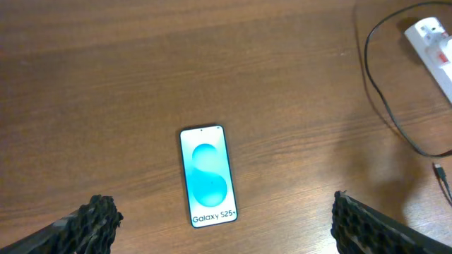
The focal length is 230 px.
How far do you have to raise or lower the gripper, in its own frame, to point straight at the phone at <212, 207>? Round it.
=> Go 0.20 m down.
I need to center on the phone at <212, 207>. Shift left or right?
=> Left!
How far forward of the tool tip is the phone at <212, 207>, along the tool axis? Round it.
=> Around 0.20 m forward.
